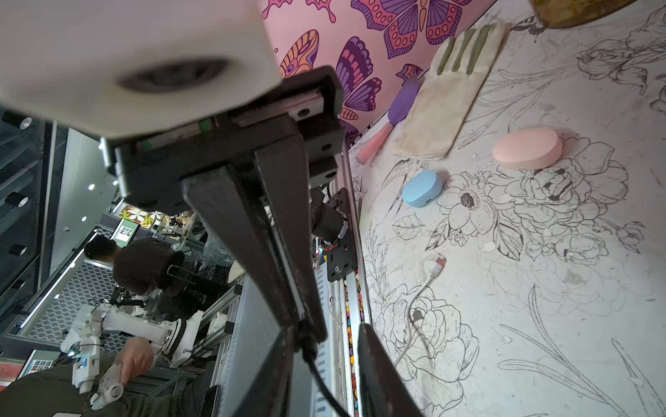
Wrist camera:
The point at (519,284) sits 24 centimetres from the camera.
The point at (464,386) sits 24 centimetres from the camera.
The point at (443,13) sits 52 centimetres from the camera.
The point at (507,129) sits 32 centimetres from the camera.
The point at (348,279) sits 43 centimetres from the camera.
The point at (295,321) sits 10 centimetres from the camera.
